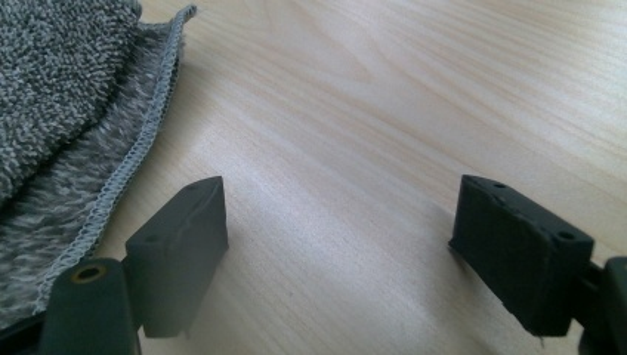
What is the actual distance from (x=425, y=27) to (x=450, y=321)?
0.129 m

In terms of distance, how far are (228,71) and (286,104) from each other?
0.105ft

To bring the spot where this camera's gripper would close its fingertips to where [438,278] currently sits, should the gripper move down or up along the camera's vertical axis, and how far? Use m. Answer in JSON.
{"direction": "down", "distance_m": 0.024}

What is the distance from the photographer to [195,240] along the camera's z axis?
68mm

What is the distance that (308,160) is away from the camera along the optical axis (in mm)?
116

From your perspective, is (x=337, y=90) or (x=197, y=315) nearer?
(x=197, y=315)

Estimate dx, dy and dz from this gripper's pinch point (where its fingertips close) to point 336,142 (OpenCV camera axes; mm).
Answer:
(0, -19, 8)

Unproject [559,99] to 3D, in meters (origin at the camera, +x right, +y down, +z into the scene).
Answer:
(0.100, -0.031, 0.129)

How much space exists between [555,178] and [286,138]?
9.6cm

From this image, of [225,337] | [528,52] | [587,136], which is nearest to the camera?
[225,337]

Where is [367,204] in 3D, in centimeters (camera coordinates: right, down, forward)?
(1.8, 0.9, 10.8)

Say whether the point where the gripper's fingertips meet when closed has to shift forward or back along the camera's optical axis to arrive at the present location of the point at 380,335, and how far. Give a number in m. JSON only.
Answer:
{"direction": "back", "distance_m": 0.024}

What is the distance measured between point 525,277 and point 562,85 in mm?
107

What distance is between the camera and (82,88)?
4.34 inches

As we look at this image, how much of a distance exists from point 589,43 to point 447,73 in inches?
2.78

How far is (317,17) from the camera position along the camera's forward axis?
157 millimetres

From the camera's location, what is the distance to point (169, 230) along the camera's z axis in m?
0.061

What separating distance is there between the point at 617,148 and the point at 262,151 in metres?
0.130

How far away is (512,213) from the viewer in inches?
2.74

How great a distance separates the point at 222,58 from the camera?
0.143m

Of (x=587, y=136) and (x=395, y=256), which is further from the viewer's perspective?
(x=587, y=136)

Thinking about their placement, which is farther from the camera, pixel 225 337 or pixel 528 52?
pixel 528 52

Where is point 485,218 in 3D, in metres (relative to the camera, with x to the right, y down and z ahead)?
(0.042, 0.010, 0.077)

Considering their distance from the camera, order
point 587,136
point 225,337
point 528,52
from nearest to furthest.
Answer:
point 225,337, point 587,136, point 528,52

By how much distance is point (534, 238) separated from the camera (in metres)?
0.064

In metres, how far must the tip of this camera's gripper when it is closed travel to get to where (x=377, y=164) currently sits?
0.018

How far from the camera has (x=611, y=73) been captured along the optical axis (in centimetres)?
13.6
